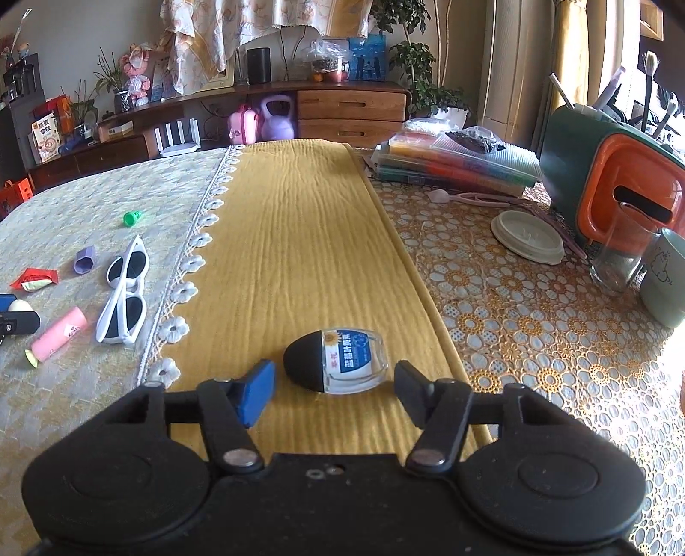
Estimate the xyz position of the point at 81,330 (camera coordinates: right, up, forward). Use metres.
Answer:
(-0.190, -0.029, 0.181)

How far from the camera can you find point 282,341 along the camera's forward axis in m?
0.185

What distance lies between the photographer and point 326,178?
363 millimetres

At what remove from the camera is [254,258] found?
0.799ft

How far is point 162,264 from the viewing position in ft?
0.783

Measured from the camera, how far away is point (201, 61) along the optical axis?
4.118ft

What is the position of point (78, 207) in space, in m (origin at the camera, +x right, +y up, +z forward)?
(-0.381, 0.126, 0.346)

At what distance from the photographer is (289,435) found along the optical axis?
14.1 cm

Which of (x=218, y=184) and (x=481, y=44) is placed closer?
(x=218, y=184)

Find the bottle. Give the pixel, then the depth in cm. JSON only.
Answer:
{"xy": [336, 359], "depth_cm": 15.7}

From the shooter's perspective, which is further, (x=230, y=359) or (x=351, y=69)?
(x=351, y=69)

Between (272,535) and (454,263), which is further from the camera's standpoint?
(454,263)

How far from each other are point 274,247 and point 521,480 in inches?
9.40

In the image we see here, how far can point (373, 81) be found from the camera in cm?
139.3

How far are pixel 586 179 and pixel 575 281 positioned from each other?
0.100m

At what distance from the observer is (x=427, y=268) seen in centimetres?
24.1

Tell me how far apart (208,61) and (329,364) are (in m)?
1.792

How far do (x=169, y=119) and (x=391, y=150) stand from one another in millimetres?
1643
